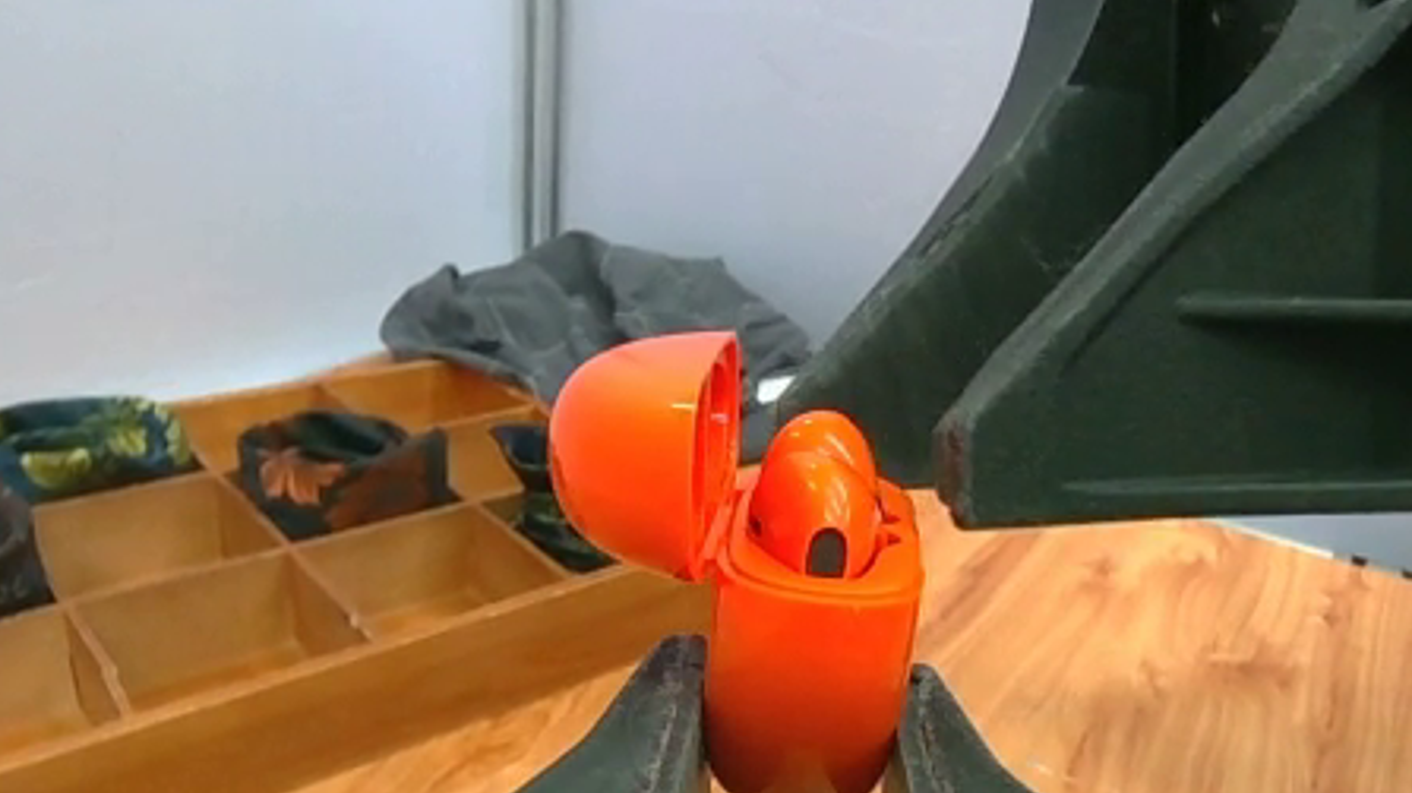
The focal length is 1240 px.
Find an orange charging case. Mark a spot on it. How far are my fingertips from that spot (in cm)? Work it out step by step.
Where the fingertips would meet: pixel (799, 680), depth ≈ 14.9 cm
Orange charging case: pixel (810, 655), depth ≈ 11.2 cm
Forward = object depth − fingertip depth = 11.2 − 14.9 = -3.7 cm
Right of the fingertips ≈ 0.1 cm
Down from the fingertips ≈ -0.7 cm
Straight-line distance = √(forward² + right² + down²) = √((-3.7)² + 0.1² + (-0.7)²) = 3.8 cm
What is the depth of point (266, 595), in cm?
50.2
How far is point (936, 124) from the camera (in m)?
0.820
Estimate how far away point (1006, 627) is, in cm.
60.4
